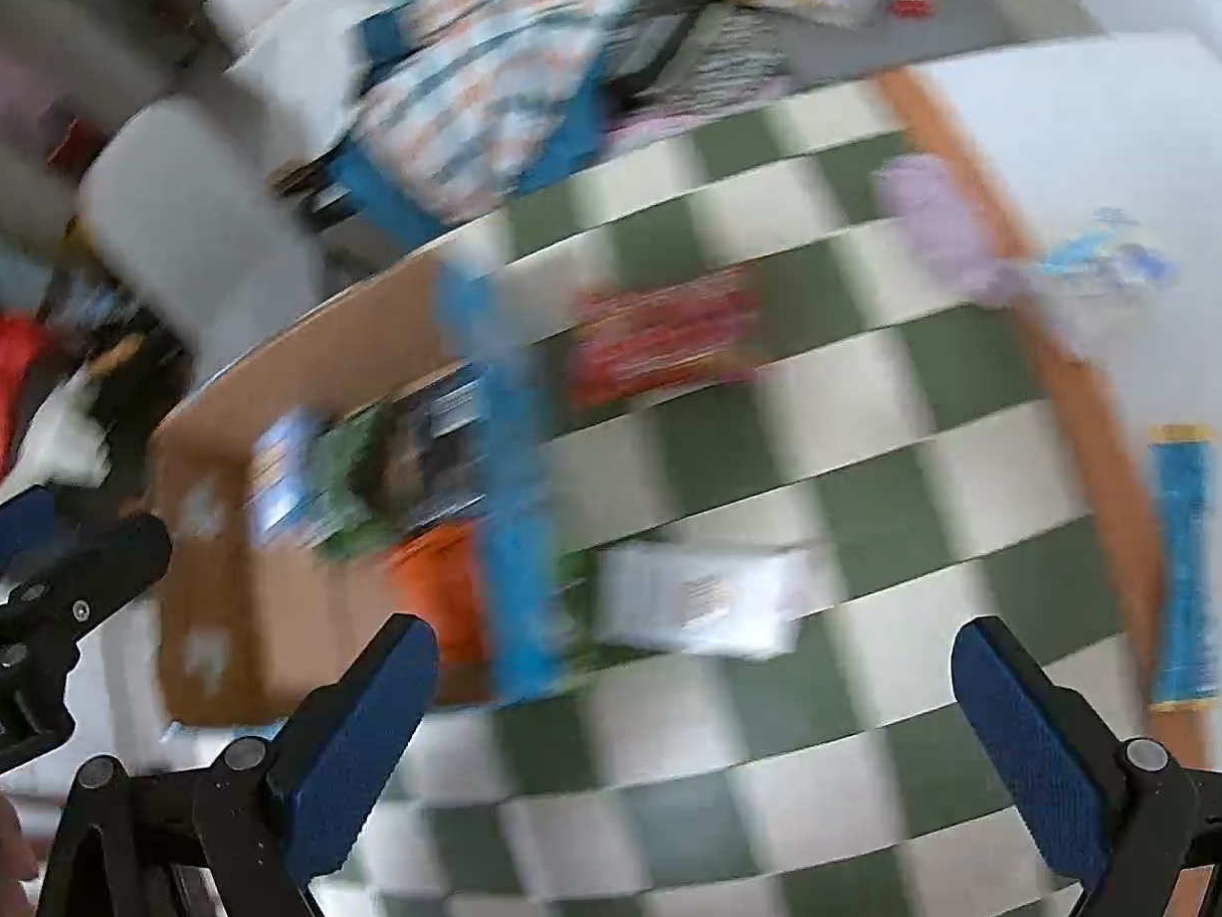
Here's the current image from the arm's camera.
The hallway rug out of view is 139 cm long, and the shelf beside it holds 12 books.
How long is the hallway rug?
The hallway rug is 139 cm long.
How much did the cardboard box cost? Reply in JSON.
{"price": null, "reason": "can't tell from the photo"}
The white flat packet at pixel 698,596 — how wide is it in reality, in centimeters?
6.5 centimeters.
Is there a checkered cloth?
Yes, a checkered one.
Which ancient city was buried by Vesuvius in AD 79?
Pompeii was buried by the eruption of Vesuvius in AD 79.
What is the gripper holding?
The gripper is open and isn't holding anything.
